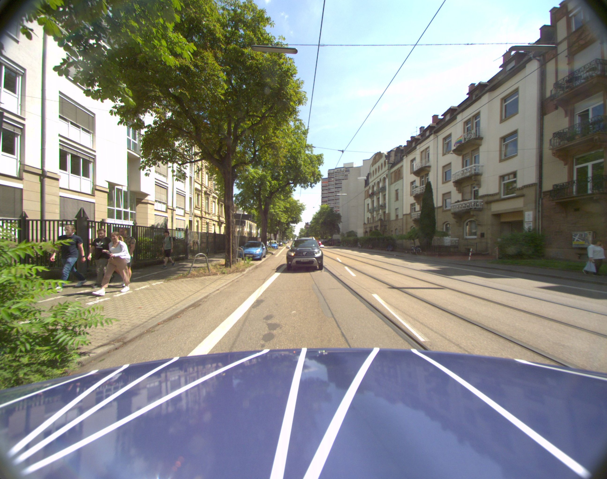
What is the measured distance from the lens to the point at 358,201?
6233cm

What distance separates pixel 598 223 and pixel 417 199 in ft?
61.3

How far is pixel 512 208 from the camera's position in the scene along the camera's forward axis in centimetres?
1797

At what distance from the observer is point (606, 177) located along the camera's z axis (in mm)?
12650

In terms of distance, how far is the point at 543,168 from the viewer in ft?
52.3

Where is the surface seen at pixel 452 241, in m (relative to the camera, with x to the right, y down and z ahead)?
(16.49, -0.07, 23.81)

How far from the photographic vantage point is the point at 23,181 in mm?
10353

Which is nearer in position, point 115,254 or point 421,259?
point 115,254

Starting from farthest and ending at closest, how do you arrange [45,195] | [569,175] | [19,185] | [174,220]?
[174,220] > [569,175] > [45,195] > [19,185]

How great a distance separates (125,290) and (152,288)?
3.28 feet

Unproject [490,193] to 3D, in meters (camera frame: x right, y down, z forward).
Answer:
(17.59, -4.59, 20.18)

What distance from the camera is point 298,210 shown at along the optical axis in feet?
128

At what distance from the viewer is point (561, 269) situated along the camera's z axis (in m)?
10.5

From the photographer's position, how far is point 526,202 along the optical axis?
16.9m

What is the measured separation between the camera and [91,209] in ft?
46.1

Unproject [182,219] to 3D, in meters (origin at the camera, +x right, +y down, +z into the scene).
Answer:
(-14.59, -2.62, 25.41)

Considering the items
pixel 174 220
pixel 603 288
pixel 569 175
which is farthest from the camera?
pixel 174 220

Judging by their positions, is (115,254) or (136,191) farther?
(136,191)

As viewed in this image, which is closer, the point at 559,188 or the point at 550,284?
the point at 550,284

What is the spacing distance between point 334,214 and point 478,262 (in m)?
57.1

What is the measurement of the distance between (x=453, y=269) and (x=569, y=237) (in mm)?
9999

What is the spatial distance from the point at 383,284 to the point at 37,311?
26.0 ft

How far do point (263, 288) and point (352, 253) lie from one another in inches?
748
